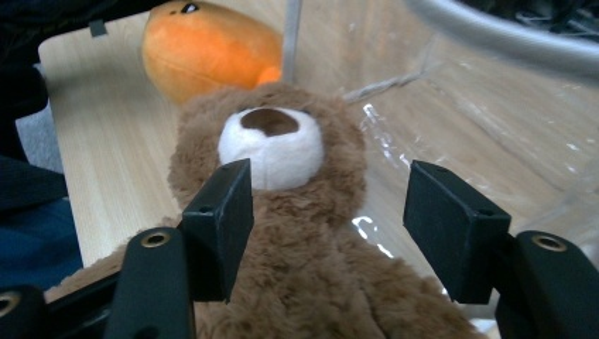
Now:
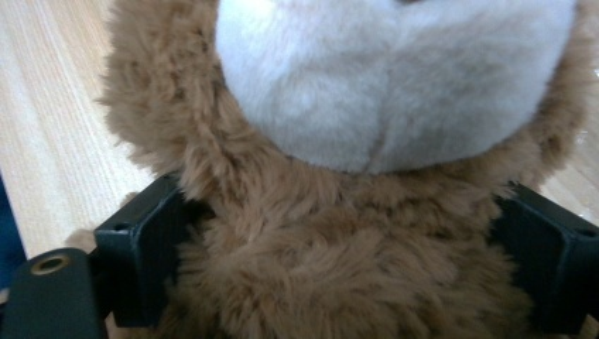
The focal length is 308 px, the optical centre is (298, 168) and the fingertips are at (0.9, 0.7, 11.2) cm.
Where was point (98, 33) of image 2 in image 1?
[144, 155]
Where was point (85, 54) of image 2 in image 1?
[135, 166]
